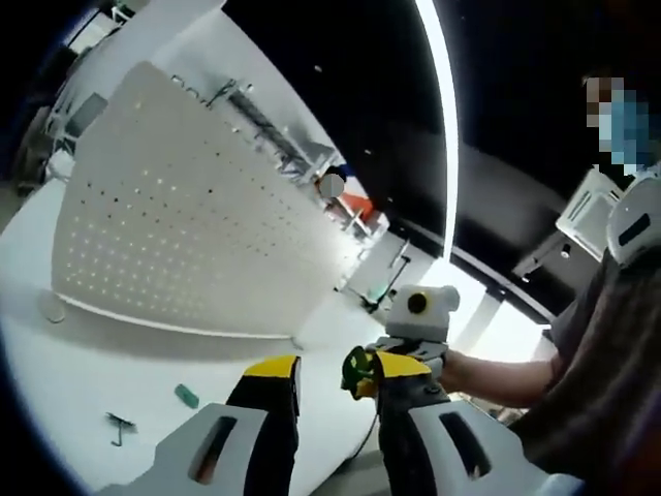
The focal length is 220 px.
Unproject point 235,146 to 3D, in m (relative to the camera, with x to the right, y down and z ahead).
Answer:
(-0.145, -0.157, 0.274)

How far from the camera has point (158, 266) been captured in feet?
0.88

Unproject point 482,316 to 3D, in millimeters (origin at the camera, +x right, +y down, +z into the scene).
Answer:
(3770, 1628, 4462)

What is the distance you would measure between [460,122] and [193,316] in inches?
101.24

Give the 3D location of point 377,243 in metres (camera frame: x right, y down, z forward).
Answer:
(1.137, -0.238, 5.683)

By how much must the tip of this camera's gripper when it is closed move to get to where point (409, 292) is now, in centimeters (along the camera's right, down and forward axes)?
(8.7, -0.5, 10.8)

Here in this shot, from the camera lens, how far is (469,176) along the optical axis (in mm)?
2393

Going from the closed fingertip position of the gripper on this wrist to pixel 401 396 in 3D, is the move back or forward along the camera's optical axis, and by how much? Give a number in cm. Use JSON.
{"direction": "back", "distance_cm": 5.7}

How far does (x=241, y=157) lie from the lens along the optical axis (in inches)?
11.41

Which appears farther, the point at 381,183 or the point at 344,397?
the point at 381,183

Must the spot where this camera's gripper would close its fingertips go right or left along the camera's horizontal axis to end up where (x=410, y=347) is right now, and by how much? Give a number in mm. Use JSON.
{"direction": "right", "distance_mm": 84}

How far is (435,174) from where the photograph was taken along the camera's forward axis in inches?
112.18

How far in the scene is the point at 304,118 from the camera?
279.7cm

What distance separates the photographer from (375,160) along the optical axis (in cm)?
340.0

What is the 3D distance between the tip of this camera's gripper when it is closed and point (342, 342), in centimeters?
89.9

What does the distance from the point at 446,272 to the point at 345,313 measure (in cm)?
480.5

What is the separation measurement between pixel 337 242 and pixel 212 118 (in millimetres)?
436

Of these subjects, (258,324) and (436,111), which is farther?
(436,111)

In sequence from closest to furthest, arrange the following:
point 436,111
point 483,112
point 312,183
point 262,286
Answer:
point 262,286 → point 483,112 → point 436,111 → point 312,183

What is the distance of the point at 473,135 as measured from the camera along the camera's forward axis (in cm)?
175.7

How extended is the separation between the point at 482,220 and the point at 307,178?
2.87 m

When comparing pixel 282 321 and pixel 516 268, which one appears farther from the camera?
pixel 516 268

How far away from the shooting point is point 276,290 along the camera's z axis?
0.51 metres

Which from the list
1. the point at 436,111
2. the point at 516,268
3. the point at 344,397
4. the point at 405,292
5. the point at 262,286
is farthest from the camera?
the point at 516,268

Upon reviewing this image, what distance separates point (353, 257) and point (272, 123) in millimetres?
2135

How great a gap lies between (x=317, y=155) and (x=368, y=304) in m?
2.14

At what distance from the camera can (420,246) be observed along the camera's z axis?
18.582 ft
